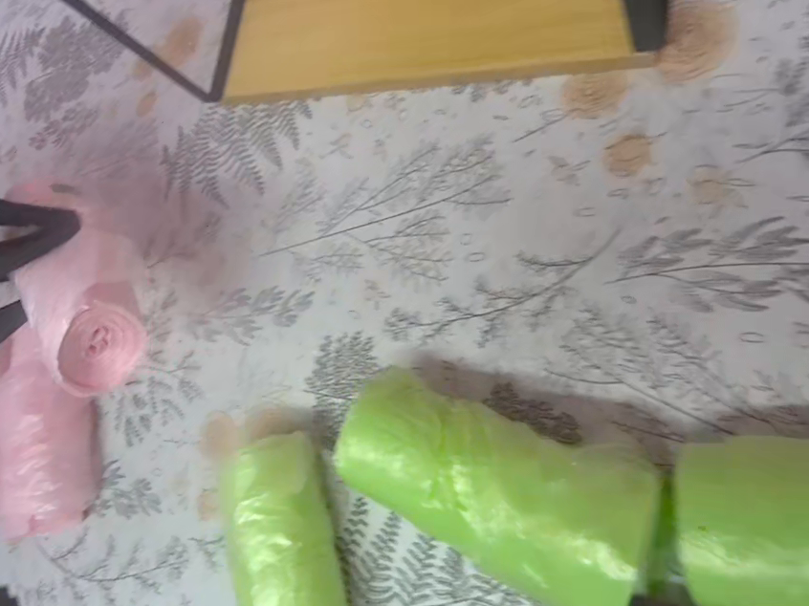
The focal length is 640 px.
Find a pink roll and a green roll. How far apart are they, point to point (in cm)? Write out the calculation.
Pink roll: at (75, 286), depth ≈ 33.4 cm
Green roll: at (547, 509), depth ≈ 23.9 cm
Offset across the image ≈ 22.5 cm
Depth offset = 33.4 - 23.9 = 9.5 cm
Distance = √(offset across the image² + depth offset²) = √(22.5² + 9.5²) = 24.4 cm
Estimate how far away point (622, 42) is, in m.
0.309
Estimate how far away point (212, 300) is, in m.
0.433
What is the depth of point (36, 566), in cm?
46.8
